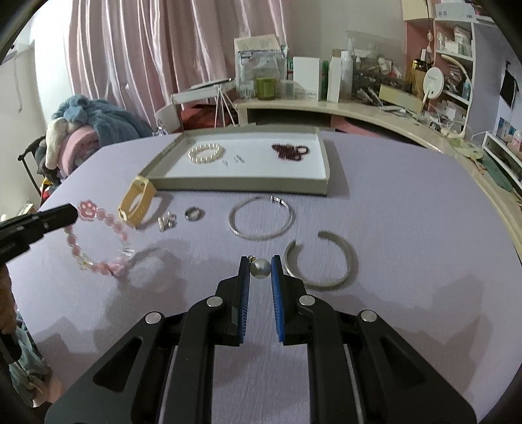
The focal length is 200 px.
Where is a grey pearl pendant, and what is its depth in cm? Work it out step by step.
Pixel: (260, 268)
Opposite edges: (260, 258), (260, 279)
Apparent size = 279 - 258 = 21 px
Physical size: about 1.4 cm
Depth = focal length * physical size / apparent size = 200 * 1.4 / 21 = 13.3 cm
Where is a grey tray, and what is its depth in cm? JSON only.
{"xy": [321, 186], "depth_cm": 24.4}
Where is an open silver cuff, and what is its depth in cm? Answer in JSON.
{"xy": [321, 260], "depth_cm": 18.9}
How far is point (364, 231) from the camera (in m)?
0.210
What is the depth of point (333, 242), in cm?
20.3
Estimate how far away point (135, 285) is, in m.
0.177
